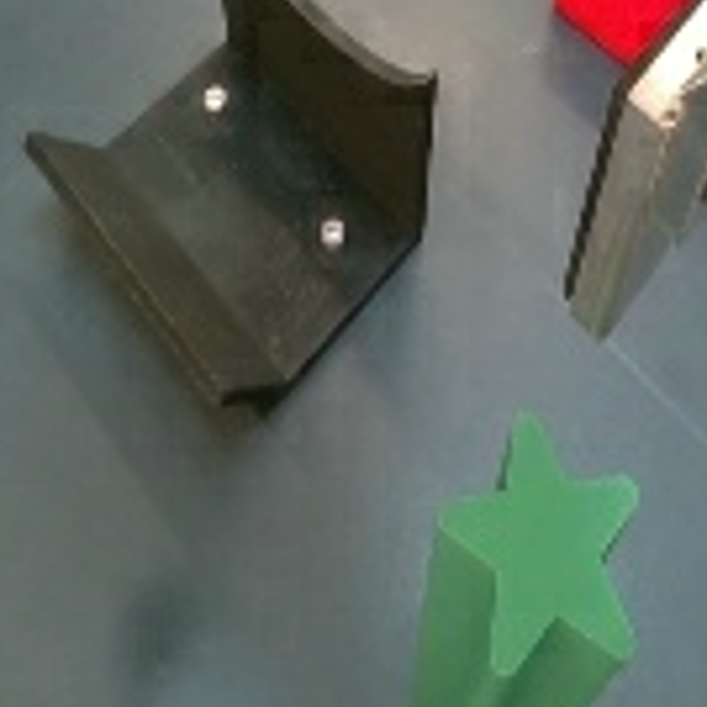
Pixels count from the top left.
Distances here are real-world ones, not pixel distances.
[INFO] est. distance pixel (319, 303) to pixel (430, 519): 8 centimeters
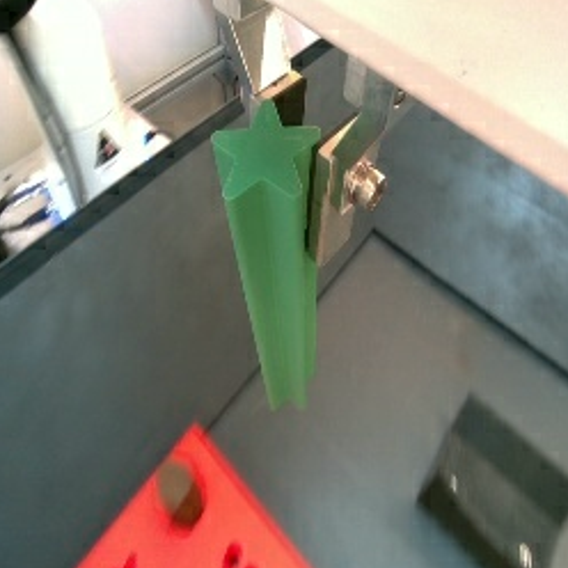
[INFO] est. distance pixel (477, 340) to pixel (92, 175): 55 centimeters
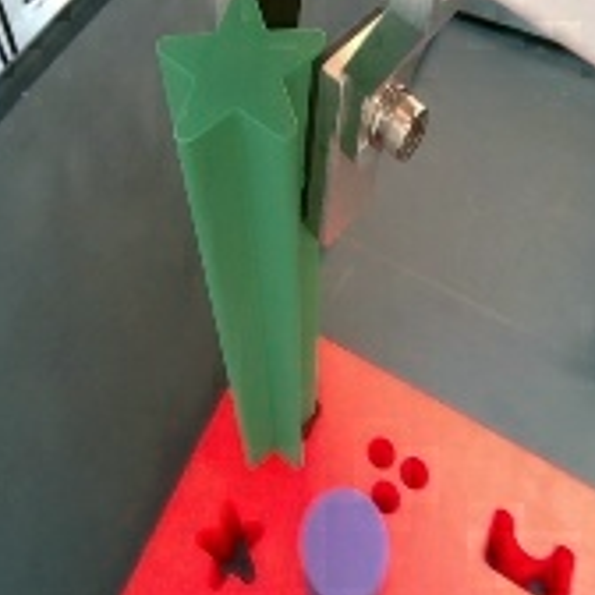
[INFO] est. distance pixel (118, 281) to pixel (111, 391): 5 centimeters
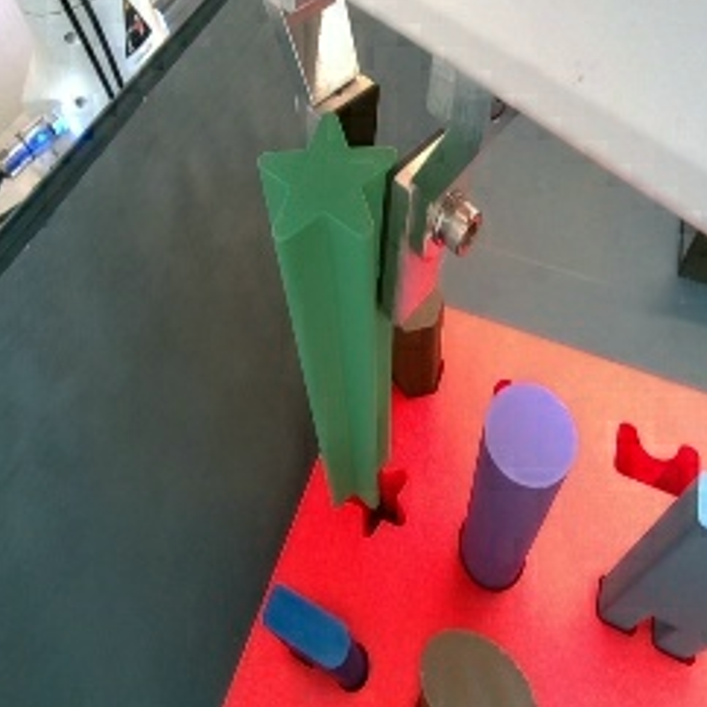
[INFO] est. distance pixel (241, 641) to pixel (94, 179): 22 centimeters
